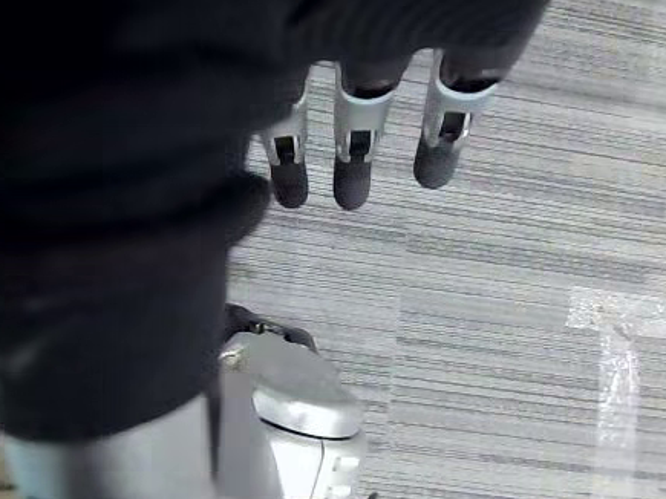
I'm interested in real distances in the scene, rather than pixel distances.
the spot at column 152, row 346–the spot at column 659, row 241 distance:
77 cm
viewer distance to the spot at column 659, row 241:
69 cm
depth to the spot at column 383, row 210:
62 cm
